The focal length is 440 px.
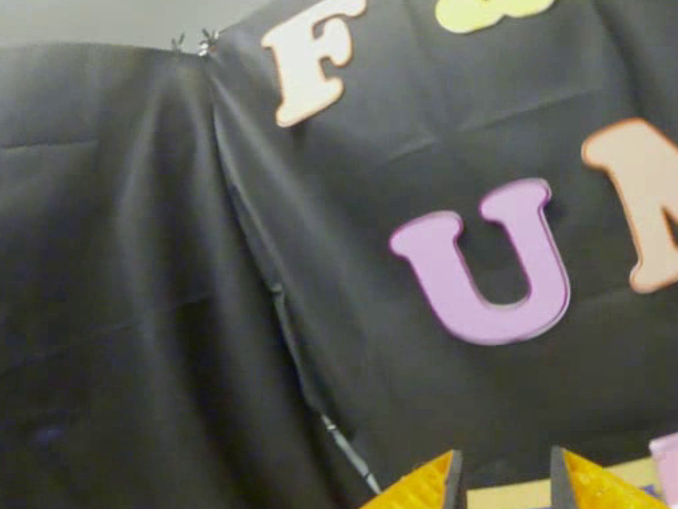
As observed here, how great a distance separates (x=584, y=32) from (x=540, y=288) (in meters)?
0.531

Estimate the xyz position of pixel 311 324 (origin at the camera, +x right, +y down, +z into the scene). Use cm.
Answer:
(-6.6, 17.0, 94.8)

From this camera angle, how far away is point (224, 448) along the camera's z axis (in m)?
0.733

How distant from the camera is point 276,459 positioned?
0.793 meters

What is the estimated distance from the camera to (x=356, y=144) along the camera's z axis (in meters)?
0.852

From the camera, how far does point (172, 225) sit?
0.878 m

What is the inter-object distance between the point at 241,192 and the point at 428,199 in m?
0.457

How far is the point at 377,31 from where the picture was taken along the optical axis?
795mm

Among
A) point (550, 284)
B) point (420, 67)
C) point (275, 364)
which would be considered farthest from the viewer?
point (275, 364)

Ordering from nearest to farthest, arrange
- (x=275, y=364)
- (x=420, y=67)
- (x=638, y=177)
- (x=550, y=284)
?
(x=638, y=177) → (x=550, y=284) → (x=420, y=67) → (x=275, y=364)

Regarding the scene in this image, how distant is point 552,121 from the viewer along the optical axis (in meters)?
0.628

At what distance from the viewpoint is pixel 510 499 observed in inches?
24.39

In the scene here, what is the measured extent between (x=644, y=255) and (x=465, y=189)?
0.333 metres

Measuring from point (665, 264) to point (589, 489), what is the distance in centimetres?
64.7

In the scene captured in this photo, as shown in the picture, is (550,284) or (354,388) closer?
(550,284)

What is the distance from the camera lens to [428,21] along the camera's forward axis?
732mm

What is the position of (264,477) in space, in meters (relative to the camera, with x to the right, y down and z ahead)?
(-0.186, 0.477, 0.752)

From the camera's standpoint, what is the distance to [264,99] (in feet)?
3.212

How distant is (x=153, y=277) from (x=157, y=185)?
0.752 ft

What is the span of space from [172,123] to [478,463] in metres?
1.126

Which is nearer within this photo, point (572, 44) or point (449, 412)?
point (572, 44)

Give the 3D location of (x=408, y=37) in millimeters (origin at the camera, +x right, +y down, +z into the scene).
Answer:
(93, -485, 759)
